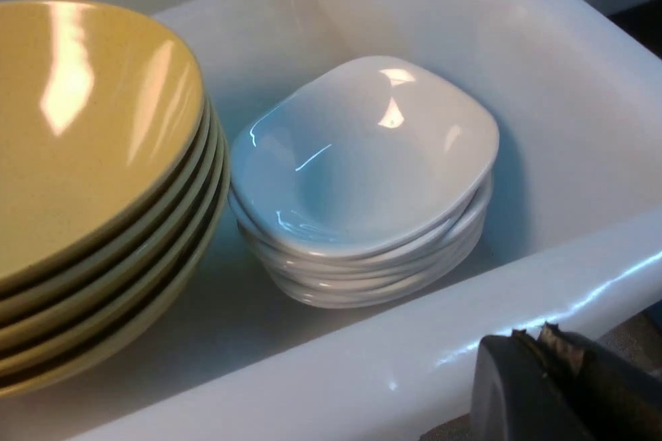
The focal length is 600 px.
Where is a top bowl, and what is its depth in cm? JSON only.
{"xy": [366, 156], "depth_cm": 33.1}
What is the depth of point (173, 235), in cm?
25.1
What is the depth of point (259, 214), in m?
0.300
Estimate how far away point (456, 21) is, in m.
0.305
